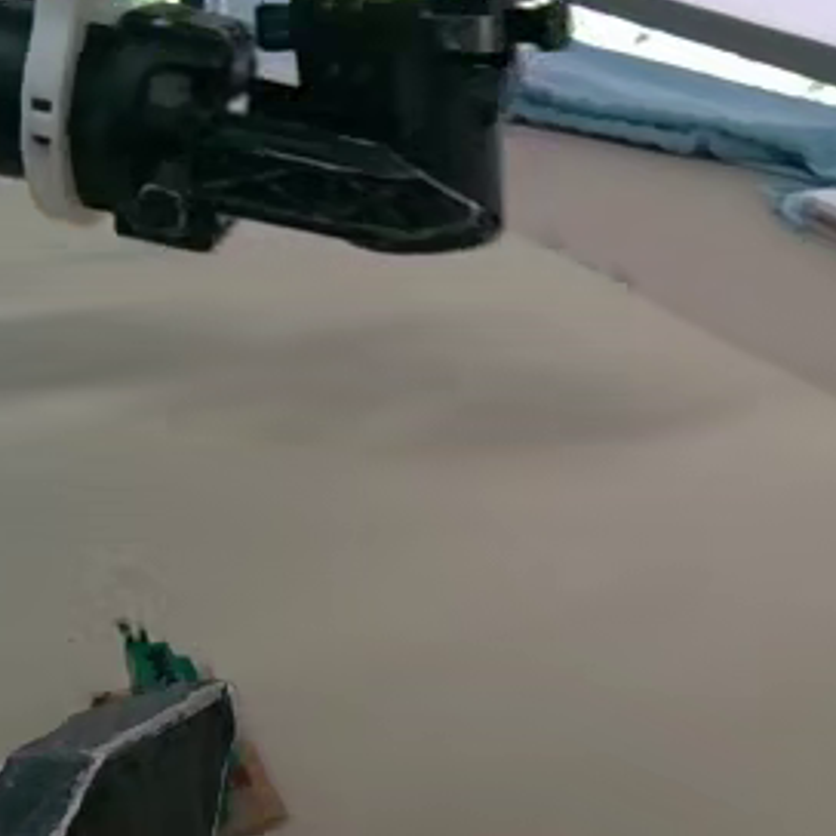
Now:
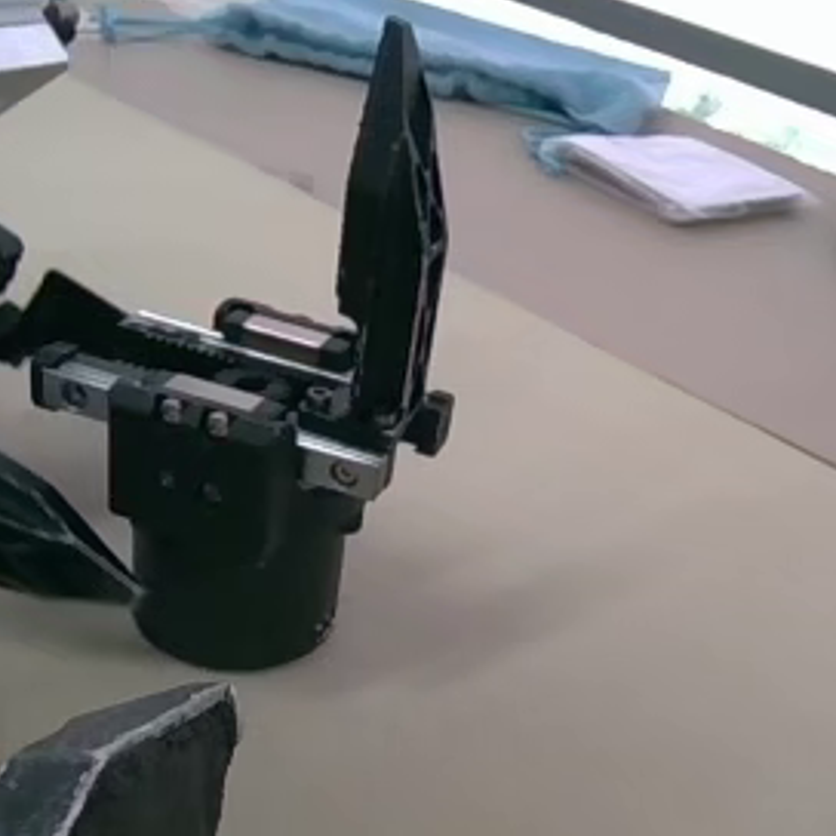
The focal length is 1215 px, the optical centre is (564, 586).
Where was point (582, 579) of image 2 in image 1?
out of view
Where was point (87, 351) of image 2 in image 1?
moved
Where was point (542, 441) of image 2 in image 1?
[793, 497]
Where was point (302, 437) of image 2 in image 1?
moved
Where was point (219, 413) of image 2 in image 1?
moved
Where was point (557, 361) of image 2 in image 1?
[806, 417]
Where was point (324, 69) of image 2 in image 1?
[570, 131]
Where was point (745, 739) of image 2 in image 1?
out of view
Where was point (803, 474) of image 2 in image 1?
out of view
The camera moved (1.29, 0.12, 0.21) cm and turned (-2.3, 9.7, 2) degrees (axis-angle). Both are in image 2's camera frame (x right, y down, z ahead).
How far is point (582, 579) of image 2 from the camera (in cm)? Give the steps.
Same point in image 1: out of view, so can't triangulate
Depth ≈ 33.5 cm
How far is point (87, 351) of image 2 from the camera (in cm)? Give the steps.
Same point in image 1: it moved, so can't triangulate
Depth ≈ 26.6 cm
